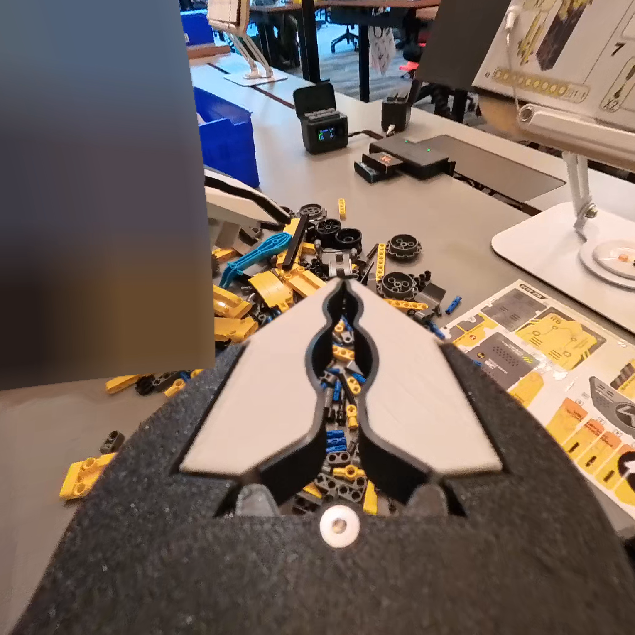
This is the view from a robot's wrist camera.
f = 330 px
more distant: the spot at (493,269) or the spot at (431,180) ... the spot at (431,180)
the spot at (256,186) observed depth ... 52.3 cm
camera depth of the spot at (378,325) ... 10.3 cm
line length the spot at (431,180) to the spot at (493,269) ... 21.6 cm
